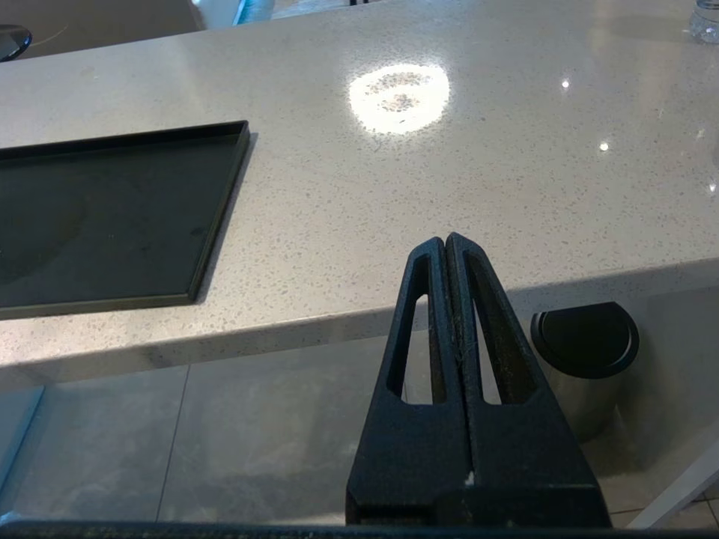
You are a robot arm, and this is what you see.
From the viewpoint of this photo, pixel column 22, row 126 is 66 centimetres away.
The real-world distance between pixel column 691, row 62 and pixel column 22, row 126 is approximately 82 centimetres.
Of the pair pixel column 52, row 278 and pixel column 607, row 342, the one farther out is pixel column 607, row 342.
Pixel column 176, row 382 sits 132 centimetres from the camera.
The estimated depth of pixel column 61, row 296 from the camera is 43 centimetres.
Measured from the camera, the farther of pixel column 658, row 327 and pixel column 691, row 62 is pixel column 658, row 327.
